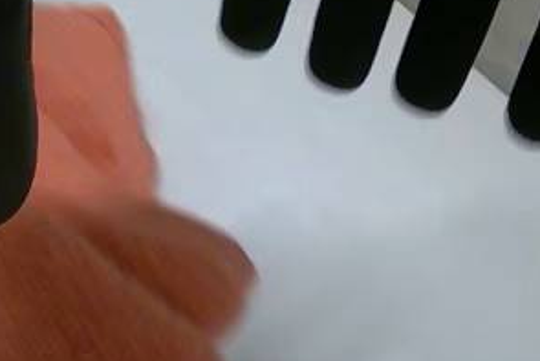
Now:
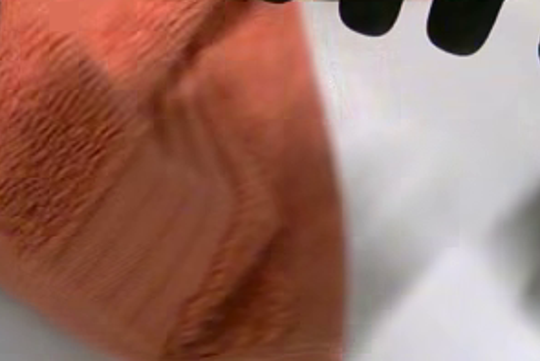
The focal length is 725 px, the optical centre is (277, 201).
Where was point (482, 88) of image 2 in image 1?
[508, 325]
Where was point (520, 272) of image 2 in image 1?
out of view
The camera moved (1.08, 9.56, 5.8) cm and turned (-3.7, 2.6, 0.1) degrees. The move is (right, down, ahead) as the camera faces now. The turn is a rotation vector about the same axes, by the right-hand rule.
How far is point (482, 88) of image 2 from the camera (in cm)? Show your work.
In image 1: (508, 325)
Lens distortion: small
Without the rotation = (508, 325) rotated by (3.7, -2.6, -0.1) degrees = (471, 276)
Parallax in y = 276 - 88 = 188 px
Pixels from centre = 276 - 201 = 75 px
Depth = (focal length · move down - pixels from centre · move ahead) / parallax = (725 · 9.56 - 75 · 5.8) / 188 = (6931 - 435) / 188 = 6496 / 188 = 34.6 cm
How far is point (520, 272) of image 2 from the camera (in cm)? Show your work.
In image 1: out of view, so can't triangulate
Depth ≈ 25.5 cm
